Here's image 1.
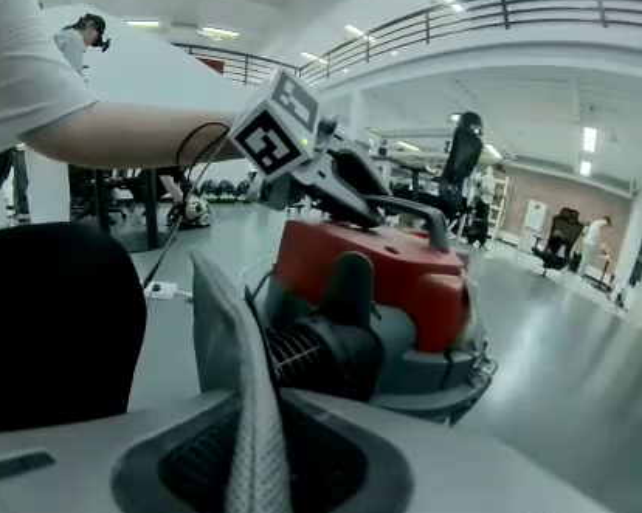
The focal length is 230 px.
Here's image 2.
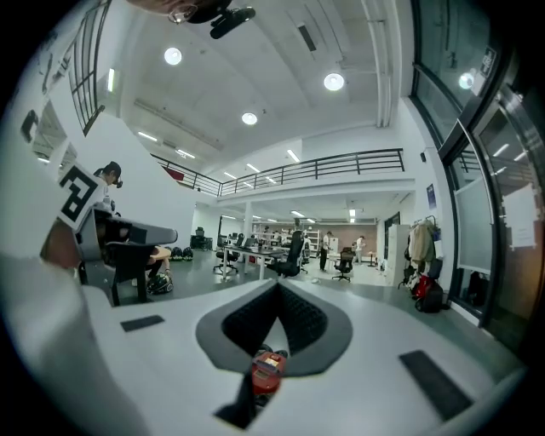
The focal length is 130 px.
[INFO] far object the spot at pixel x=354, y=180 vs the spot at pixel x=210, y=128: the spot at pixel x=210, y=128
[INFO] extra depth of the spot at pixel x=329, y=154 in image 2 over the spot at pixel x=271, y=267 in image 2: 1.492 m
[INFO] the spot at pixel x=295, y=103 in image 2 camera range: 3.993 m
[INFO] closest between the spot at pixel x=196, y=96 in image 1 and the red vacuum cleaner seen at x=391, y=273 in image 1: the red vacuum cleaner seen at x=391, y=273 in image 1
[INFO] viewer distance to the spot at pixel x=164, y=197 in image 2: 2.996 m
